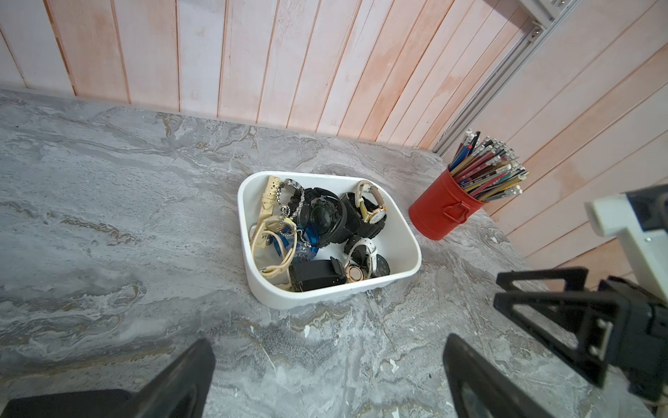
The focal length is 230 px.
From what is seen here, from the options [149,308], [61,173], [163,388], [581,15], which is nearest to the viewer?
[163,388]

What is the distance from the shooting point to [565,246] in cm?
56.6

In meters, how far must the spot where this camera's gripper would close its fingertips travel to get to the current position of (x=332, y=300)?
0.217

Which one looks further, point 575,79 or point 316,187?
point 575,79

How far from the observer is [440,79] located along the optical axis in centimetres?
58.7

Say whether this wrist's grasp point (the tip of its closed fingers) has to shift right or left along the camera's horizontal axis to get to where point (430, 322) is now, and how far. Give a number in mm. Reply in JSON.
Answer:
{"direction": "right", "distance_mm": 152}

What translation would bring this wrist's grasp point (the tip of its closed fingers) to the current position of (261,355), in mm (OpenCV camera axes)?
(-68, 84, 143)

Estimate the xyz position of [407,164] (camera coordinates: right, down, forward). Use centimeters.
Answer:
(21.0, -12.1, 62.2)

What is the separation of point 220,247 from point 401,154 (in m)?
0.525

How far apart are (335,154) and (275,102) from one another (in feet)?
0.514

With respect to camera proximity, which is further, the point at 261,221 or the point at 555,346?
the point at 261,221

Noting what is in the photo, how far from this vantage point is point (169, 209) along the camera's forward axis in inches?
11.45

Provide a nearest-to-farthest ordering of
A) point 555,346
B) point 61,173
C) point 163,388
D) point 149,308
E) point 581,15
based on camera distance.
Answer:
1. point 163,388
2. point 555,346
3. point 149,308
4. point 61,173
5. point 581,15

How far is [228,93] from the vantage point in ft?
1.419

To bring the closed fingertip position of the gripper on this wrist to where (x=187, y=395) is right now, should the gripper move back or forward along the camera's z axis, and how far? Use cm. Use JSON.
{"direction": "back", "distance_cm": 1.9}

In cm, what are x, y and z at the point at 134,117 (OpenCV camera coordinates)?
(-29.1, -13.5, 35.1)

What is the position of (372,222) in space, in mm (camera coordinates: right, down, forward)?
(66, 13, 349)

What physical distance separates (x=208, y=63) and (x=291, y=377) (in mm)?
448

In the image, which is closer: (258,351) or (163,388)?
(163,388)

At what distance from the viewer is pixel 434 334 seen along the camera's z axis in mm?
338

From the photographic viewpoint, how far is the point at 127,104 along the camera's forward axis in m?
0.390

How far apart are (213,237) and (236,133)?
21.0 cm

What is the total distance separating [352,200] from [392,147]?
1.123 feet

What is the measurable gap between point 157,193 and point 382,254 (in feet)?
1.071

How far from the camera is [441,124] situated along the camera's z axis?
2.330 ft

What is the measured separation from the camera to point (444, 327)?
35.3cm

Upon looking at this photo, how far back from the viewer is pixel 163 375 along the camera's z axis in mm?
72
